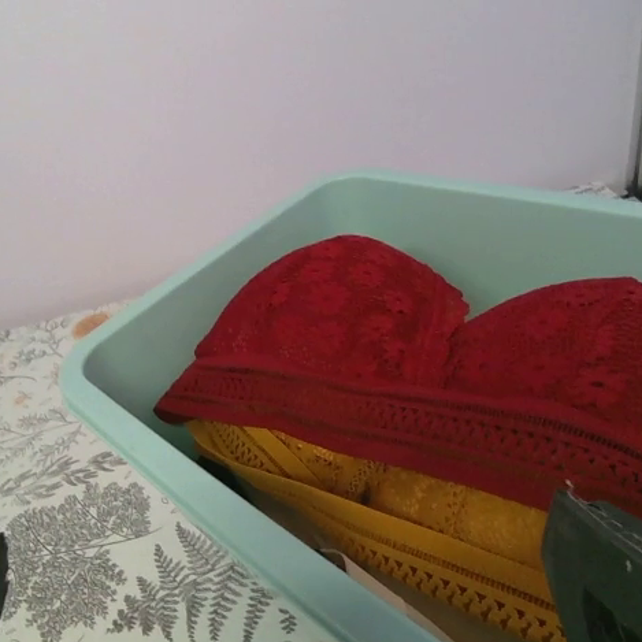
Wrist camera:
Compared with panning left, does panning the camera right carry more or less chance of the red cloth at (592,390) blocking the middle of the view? More
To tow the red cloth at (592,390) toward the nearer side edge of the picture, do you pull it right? Yes
